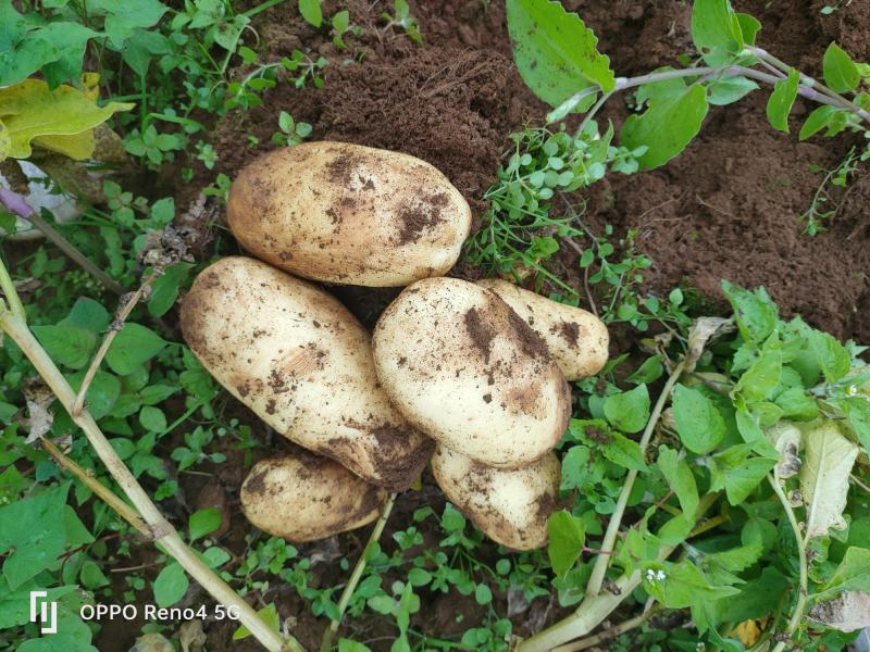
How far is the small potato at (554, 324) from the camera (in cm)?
32.8
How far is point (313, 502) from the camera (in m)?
0.33
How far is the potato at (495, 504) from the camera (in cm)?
32.3
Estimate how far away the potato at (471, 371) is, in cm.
28.4
